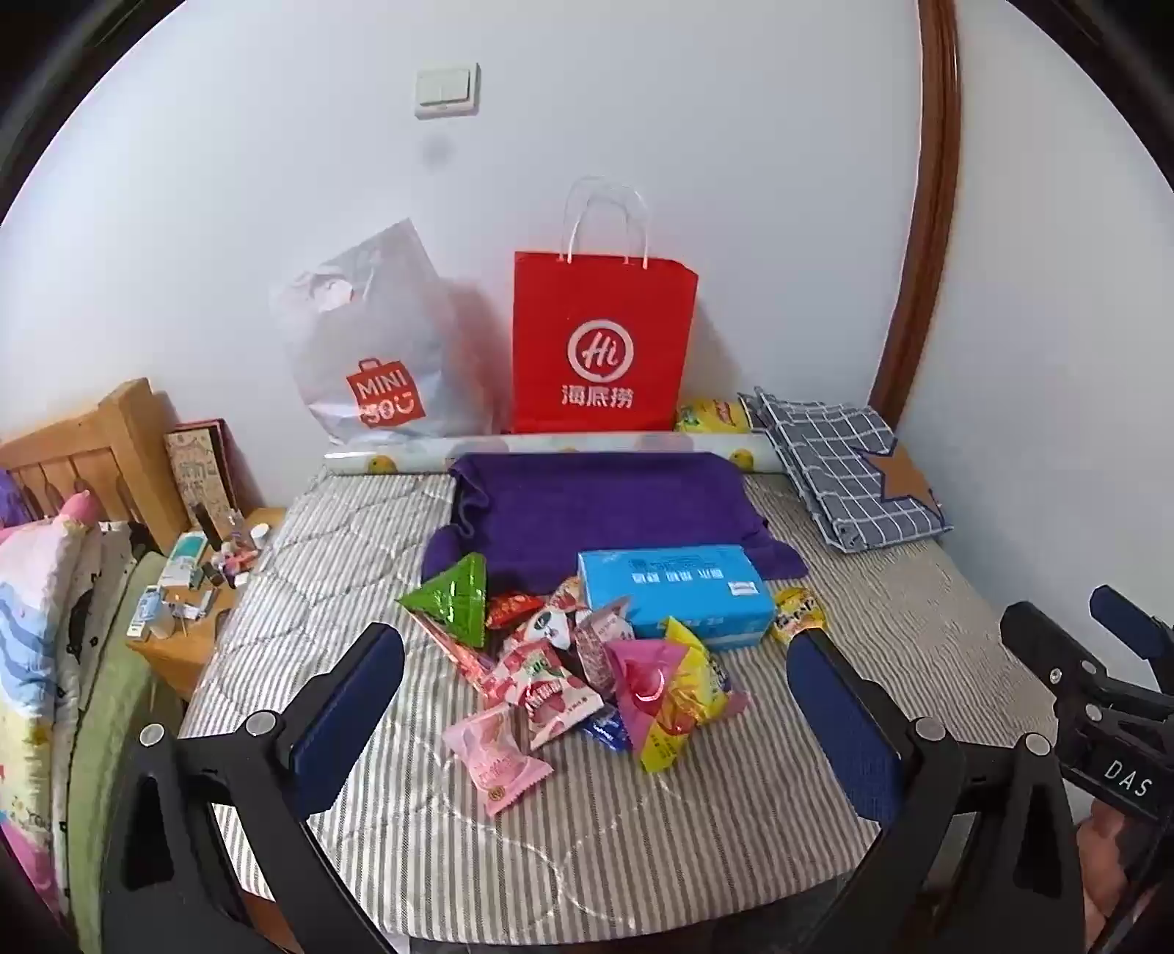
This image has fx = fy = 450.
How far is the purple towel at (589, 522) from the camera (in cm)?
50.3
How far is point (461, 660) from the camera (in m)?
0.348
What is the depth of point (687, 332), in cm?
55.1
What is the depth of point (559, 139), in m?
0.478
